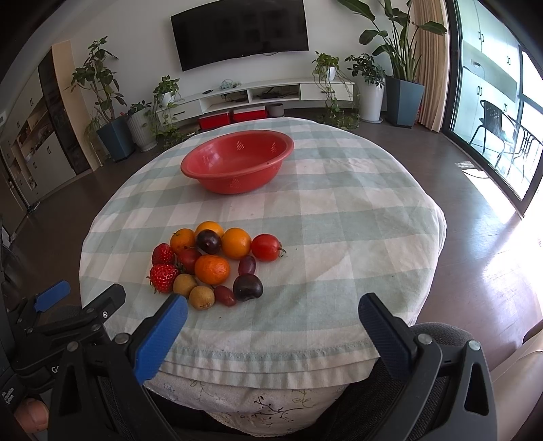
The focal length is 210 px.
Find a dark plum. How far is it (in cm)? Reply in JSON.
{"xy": [247, 285], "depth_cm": 20.1}
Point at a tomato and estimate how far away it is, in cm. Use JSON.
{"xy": [266, 248], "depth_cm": 22.8}
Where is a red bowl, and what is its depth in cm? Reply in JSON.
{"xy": [236, 163], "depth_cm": 40.4}
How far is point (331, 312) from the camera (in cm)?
19.0
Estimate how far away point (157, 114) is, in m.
1.697
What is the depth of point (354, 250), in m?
0.237
